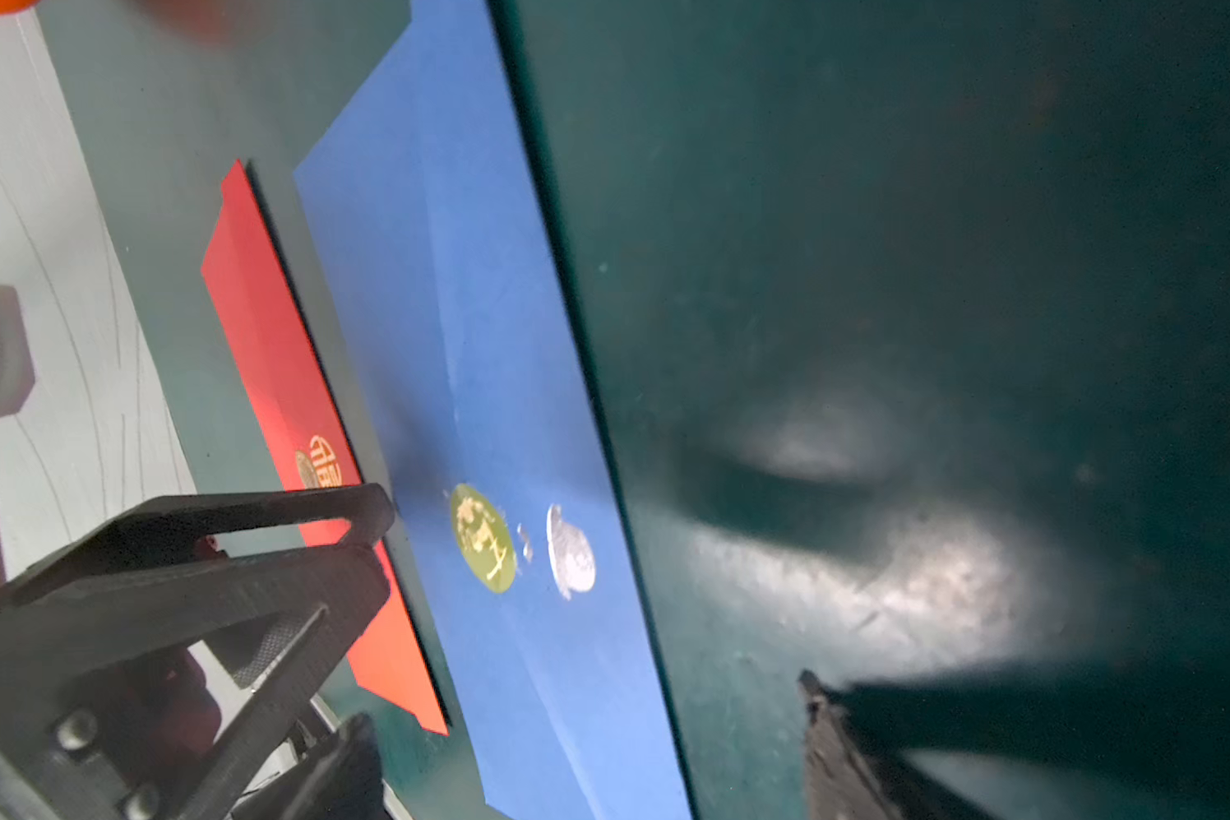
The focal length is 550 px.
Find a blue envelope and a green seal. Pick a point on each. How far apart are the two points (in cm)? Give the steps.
Blue envelope: pixel (417, 191), depth ≈ 13.3 cm
Green seal: pixel (483, 537), depth ≈ 15.8 cm
Offset across the image ≈ 8.3 cm
Depth offset = 15.8 - 13.3 = 2.5 cm
Straight-line distance = sqrt(offset across the image^2 + depth offset^2) = sqrt(8.3^2 + 2.5^2) = 8.7 cm
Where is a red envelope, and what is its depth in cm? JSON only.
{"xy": [252, 297], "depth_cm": 23.9}
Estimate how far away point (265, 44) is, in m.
0.168
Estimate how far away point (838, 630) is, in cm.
8.7
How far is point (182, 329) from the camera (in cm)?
35.8
